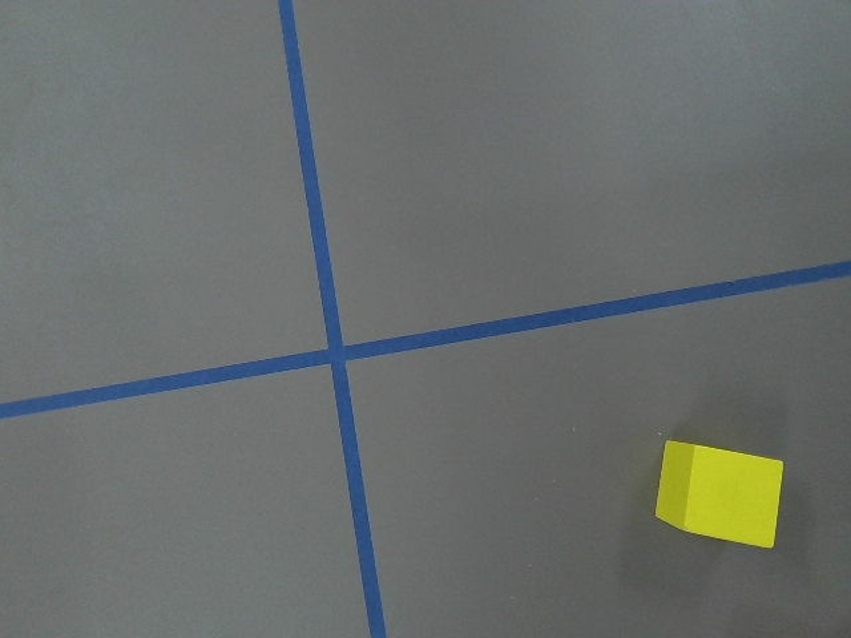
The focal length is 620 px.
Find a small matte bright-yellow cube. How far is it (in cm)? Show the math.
Position in the image: (716, 492)
Endpoints: (711, 536), (727, 451)
Span in pixels = √((727 - 711)² + (536 - 451)²) = 86 px
Actual span ≈ 4.9 cm
Depth = focal length × actual span / span in pixels = 620 × 4.9 / 86 = 35.3 cm
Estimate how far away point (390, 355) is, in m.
0.415
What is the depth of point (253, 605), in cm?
39.9
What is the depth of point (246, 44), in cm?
44.4
